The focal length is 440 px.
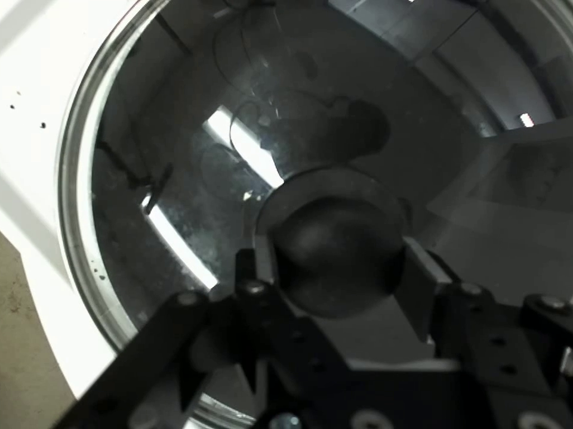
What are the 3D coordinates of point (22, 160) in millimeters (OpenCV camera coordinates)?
(-214, -44, 339)

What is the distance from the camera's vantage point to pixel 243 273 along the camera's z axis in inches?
5.56

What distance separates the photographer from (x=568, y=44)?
20.0 cm

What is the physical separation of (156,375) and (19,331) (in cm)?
139.7

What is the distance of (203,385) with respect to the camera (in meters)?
0.118

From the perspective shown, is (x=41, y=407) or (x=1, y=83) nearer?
(x=1, y=83)

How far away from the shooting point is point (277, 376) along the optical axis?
0.095m

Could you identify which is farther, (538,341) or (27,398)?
(27,398)

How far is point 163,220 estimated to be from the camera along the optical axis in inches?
8.80

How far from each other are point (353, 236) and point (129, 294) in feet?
0.419

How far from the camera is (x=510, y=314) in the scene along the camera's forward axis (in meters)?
0.127

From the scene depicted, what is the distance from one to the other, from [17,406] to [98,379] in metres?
1.552

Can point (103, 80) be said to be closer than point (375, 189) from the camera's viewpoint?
No

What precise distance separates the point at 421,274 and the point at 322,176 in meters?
0.055

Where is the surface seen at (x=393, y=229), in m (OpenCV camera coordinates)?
(0.038, 0.005, 0.160)

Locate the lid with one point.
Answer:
[471, 196]

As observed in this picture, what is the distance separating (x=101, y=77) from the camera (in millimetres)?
196

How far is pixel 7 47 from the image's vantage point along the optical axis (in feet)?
1.015
